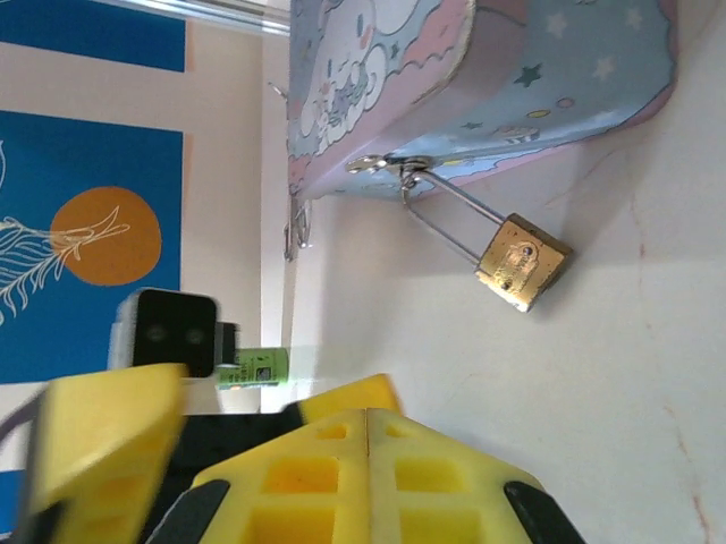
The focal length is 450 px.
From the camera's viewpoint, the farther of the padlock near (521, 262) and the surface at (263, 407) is the surface at (263, 407).
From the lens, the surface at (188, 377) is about 8.2 in away.
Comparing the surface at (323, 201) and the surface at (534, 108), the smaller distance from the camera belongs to the surface at (534, 108).
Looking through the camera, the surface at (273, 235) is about 25.8 in away.
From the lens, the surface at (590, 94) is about 5.0 in away.
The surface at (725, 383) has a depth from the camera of 4.6 in.
